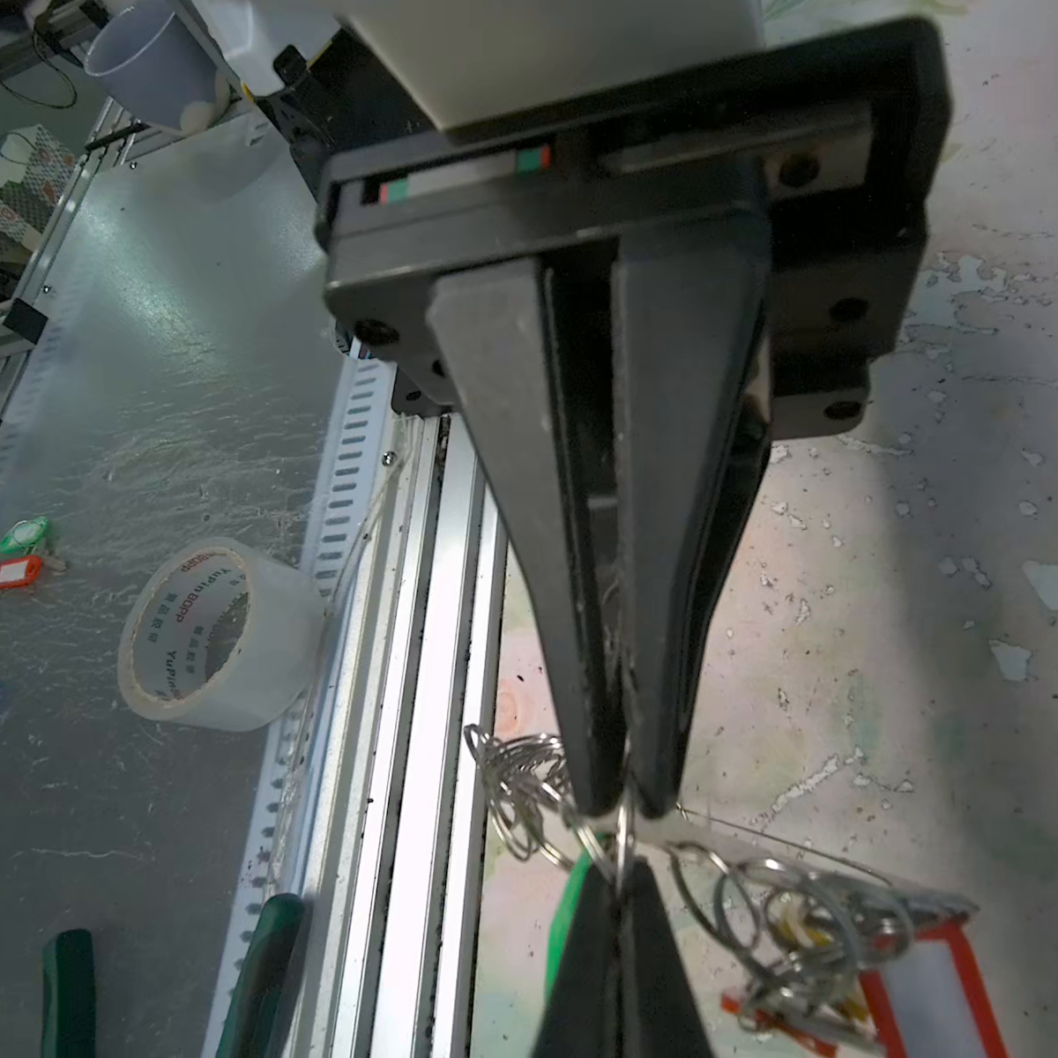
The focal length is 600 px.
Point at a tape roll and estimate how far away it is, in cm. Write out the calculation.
Pixel: (275, 641)
Edge pixels: (128, 619), (316, 649)
Span in pixels = sqrt((316 - 128)^2 + (649 - 619)^2) = 190 px
Real span: about 10.2 cm
Distance from the camera = focal length * real span / span in pixels = 600 * 10.2 / 190 = 32.2 cm
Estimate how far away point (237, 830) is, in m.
0.313
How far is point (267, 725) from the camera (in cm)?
33.0
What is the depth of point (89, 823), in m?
0.344
